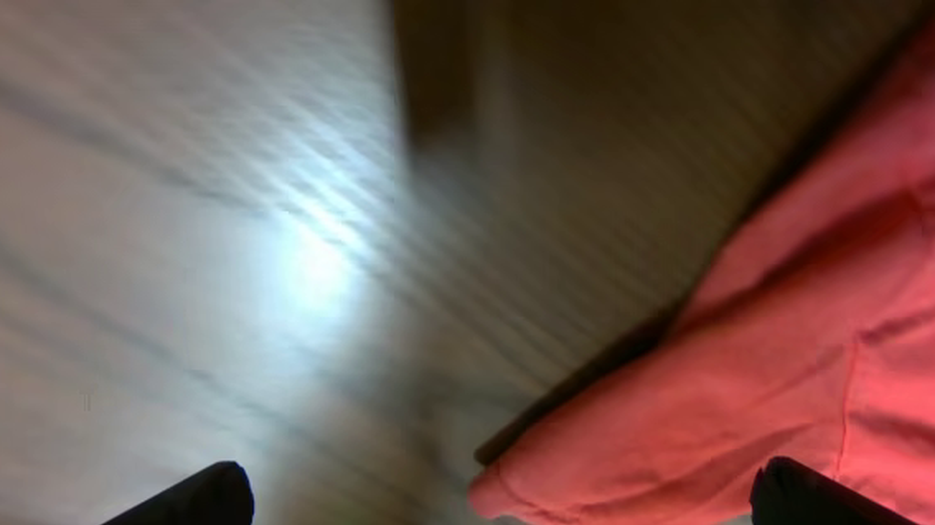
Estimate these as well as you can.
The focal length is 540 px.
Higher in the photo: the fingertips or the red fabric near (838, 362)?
The red fabric near (838, 362)
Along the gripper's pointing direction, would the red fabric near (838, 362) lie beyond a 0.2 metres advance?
No
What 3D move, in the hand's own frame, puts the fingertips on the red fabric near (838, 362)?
Right: 12.3 centimetres, then down: 3.4 centimetres, then forward: 9.3 centimetres
